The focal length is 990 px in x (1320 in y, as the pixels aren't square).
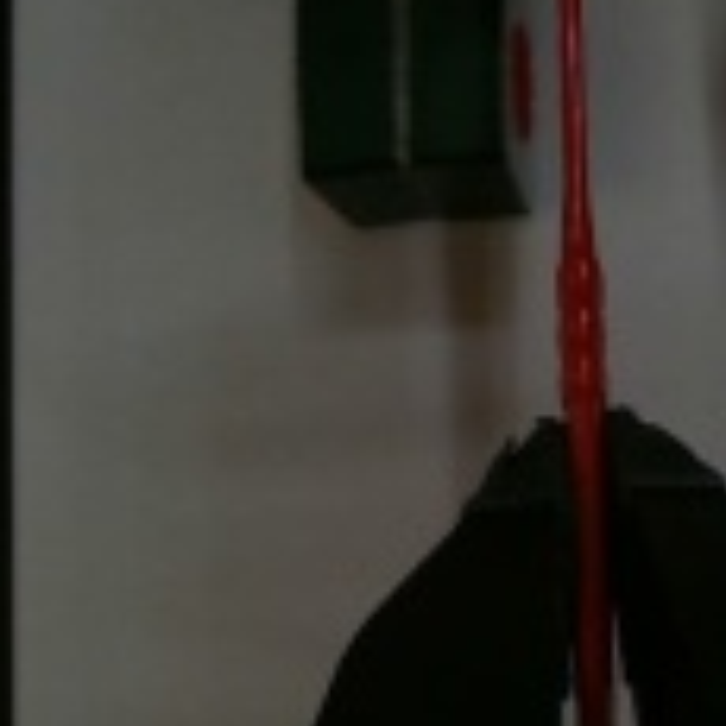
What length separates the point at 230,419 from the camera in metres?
0.245

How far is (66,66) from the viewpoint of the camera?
0.269 meters

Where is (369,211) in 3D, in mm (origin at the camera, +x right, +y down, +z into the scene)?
(2, -25, 224)

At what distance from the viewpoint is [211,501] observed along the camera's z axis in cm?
24.5

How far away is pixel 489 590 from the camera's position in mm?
93

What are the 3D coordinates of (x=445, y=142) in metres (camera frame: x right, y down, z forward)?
(0.016, -0.033, 0.195)

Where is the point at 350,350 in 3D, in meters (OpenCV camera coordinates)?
(-0.002, -0.002, 0.237)

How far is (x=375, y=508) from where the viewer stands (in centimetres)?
23.2

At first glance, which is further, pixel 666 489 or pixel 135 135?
pixel 135 135

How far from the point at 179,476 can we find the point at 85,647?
0.038m

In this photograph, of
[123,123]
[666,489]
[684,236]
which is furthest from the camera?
[123,123]

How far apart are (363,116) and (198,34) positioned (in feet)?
0.242

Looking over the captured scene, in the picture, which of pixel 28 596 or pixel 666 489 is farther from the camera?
pixel 28 596

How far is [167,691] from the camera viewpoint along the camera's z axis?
0.244 meters

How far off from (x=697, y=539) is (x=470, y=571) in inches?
0.91

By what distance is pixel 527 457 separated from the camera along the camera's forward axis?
119 mm

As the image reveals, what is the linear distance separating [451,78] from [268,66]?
0.069 meters

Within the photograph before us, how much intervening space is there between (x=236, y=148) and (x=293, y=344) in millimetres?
40

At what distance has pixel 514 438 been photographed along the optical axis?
22.2 cm

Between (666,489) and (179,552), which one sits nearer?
(666,489)

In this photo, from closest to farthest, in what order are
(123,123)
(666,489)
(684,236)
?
1. (666,489)
2. (684,236)
3. (123,123)

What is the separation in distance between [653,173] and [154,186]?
123mm

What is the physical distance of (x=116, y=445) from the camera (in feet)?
0.834
